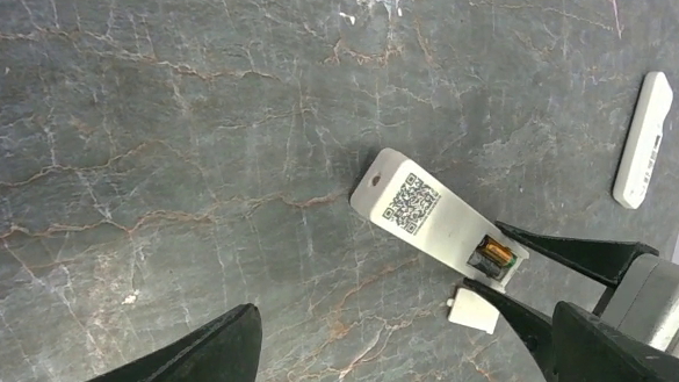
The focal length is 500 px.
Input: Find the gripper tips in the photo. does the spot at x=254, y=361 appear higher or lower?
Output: The spot at x=254, y=361 is lower in the photo.
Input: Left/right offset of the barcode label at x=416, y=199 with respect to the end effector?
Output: Best guess: 0.5 cm to the right.
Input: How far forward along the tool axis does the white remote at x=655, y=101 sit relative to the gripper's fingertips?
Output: Estimated 34.3 cm.
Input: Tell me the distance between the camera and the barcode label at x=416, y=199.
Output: Somewhere near 25.3 cm.
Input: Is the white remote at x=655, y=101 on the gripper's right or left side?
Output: I'm going with right.
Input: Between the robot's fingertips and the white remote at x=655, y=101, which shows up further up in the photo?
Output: The white remote at x=655, y=101 is further up in the photo.
